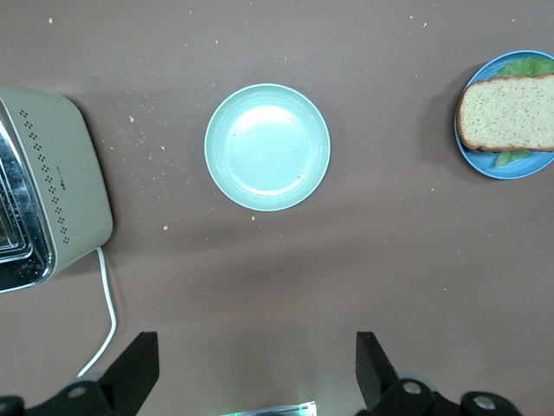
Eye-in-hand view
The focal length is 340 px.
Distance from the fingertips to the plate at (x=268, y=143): 41.7 centimeters.
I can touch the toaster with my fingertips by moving 26.7 centimeters left, 5.0 centimeters up and 25.1 centimeters forward.
